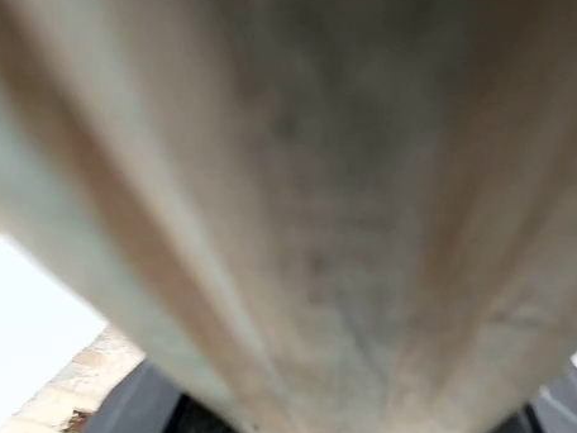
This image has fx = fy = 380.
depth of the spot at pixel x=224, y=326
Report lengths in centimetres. Looks like 5.8 centimetres.
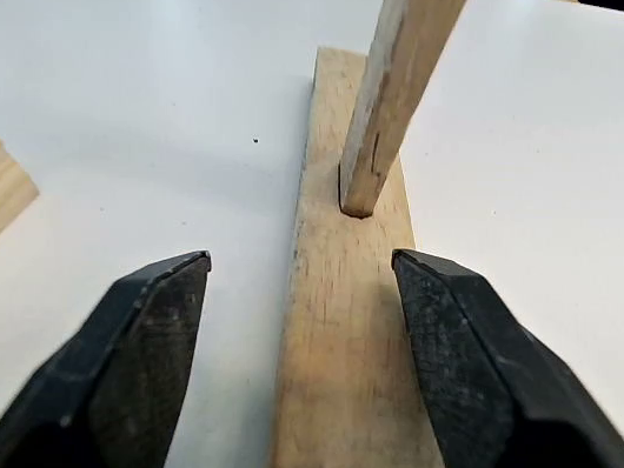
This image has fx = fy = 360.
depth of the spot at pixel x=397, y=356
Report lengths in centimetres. Looks like 8.9 centimetres.
